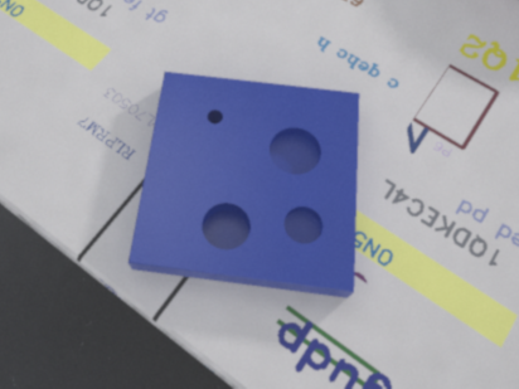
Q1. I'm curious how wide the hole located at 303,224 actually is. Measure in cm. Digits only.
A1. 1.8

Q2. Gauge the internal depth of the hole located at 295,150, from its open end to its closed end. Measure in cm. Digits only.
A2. 0.7

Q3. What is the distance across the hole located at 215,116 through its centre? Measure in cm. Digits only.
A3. 0.8

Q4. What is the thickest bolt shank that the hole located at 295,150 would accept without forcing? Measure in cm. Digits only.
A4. 2.5

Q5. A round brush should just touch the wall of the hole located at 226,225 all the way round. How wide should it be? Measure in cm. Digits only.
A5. 2.3

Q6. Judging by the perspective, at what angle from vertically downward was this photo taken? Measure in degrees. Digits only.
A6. 21

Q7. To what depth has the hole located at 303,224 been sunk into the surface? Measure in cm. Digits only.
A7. 0.7

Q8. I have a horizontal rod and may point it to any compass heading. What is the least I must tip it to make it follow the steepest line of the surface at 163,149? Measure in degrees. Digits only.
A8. 0

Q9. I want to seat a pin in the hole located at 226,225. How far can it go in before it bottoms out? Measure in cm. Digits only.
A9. 1.2

